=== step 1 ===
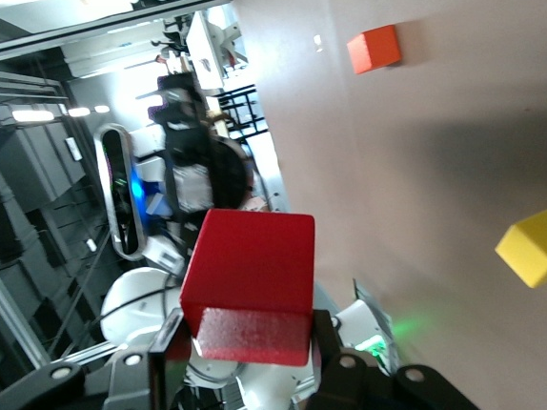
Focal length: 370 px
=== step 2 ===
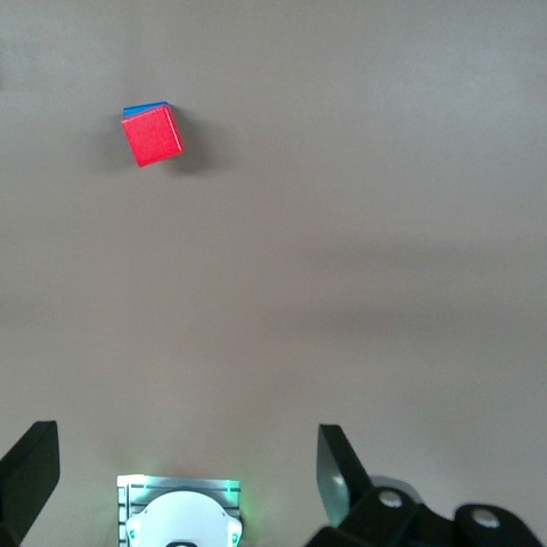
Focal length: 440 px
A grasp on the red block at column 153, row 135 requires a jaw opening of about five centimetres.
